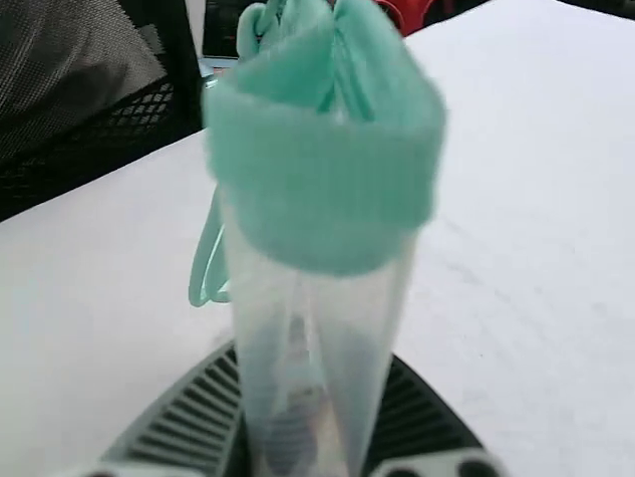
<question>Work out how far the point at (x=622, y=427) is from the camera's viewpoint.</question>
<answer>Around 212 millimetres.</answer>
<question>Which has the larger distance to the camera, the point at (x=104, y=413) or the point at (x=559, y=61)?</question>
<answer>The point at (x=559, y=61), by depth.</answer>
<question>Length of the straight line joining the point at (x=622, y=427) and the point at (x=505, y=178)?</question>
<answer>I get 180 millimetres.</answer>
